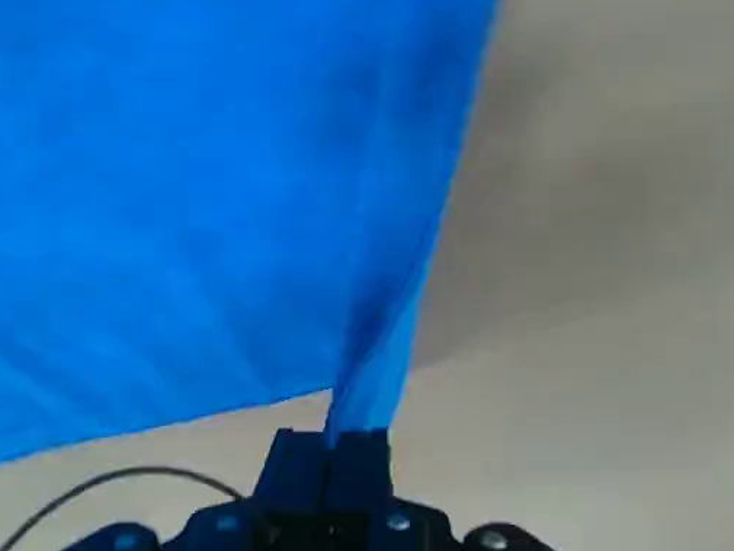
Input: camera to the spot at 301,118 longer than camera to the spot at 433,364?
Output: no
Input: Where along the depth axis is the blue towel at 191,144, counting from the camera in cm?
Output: The camera is 25.1 cm from the blue towel at 191,144.
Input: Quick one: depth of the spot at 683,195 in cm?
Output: 24.6 cm.
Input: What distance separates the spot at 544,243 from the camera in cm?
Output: Close to 26.2 cm.
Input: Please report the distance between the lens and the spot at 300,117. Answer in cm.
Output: The spot at 300,117 sits about 24.1 cm away.
